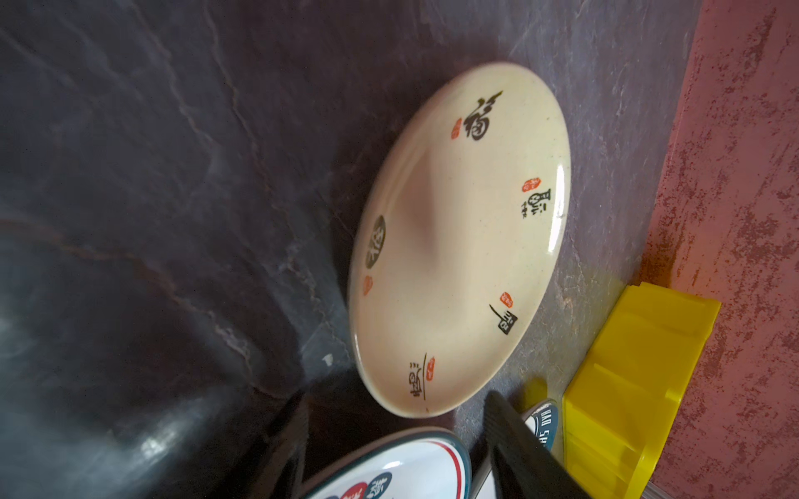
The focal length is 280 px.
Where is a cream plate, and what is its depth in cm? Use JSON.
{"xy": [459, 238], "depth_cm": 13.3}
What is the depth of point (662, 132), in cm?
33.8
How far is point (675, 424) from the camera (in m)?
0.621
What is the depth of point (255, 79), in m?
0.073
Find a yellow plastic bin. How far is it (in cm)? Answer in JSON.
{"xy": [622, 397], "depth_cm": 34.0}
